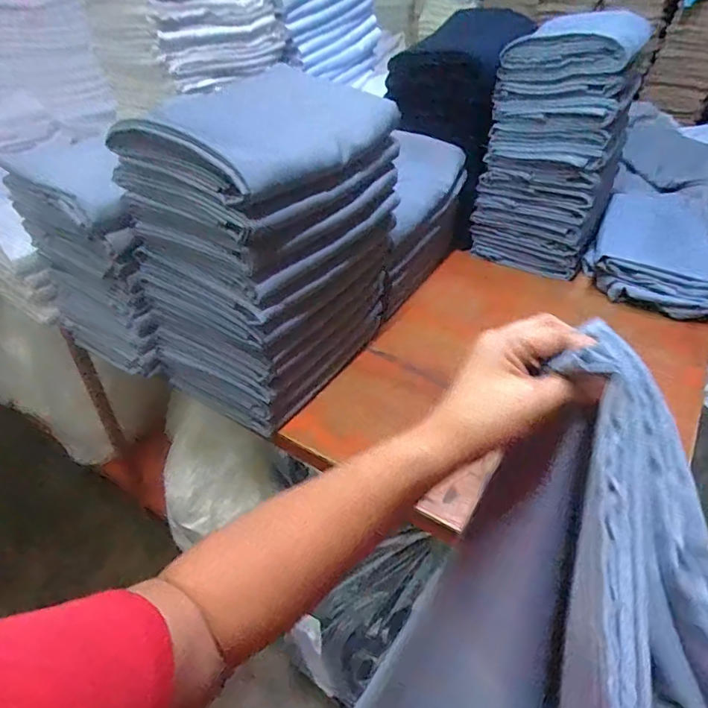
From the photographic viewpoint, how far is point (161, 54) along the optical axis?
1064 millimetres

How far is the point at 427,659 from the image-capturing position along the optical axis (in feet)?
1.855

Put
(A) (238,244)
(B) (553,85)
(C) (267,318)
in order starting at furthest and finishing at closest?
(B) (553,85)
(C) (267,318)
(A) (238,244)

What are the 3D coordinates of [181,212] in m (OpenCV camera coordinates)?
(-0.229, -0.188, 0.672)

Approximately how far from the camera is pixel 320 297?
77.7cm

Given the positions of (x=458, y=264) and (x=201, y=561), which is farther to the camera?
(x=458, y=264)

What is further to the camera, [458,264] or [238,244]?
[458,264]

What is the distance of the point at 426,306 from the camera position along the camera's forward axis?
1.151m

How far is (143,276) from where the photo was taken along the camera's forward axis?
806mm

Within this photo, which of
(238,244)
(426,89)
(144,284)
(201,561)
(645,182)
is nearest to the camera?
(201,561)

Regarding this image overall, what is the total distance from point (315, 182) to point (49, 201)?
0.445 meters

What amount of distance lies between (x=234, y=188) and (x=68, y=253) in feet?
1.546

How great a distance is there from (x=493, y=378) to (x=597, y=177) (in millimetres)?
967

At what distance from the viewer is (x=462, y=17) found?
125.0cm

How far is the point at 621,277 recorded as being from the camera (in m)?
1.143

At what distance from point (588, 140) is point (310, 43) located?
77.5 cm

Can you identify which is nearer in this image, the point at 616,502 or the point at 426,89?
the point at 616,502

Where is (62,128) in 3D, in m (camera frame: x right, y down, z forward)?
(-0.805, -0.624, 1.403)

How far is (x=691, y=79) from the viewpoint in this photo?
2.182 meters

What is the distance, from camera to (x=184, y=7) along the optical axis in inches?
41.64

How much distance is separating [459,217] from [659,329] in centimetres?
53.8

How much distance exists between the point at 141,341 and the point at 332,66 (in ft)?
3.358

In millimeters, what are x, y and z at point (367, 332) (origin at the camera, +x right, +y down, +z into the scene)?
(28, -43, 1023)
